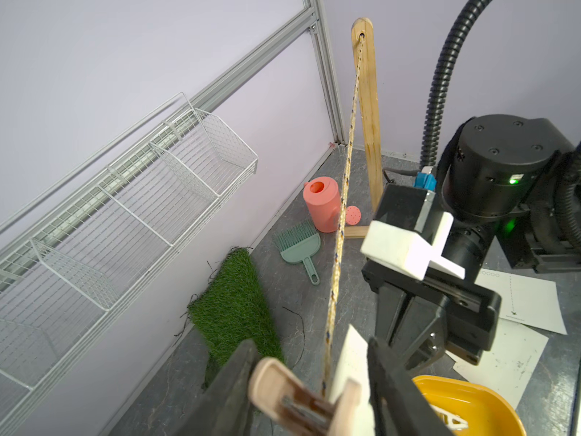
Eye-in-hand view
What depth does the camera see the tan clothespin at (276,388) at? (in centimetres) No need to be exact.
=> roughly 8 centimetres
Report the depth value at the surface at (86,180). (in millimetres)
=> roughly 434 millimetres
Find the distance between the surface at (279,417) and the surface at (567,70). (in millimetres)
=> roughly 710 millimetres
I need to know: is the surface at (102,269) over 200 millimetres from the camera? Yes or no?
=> yes
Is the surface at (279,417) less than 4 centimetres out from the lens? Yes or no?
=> no
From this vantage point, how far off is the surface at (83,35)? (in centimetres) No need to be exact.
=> roughly 38 centimetres
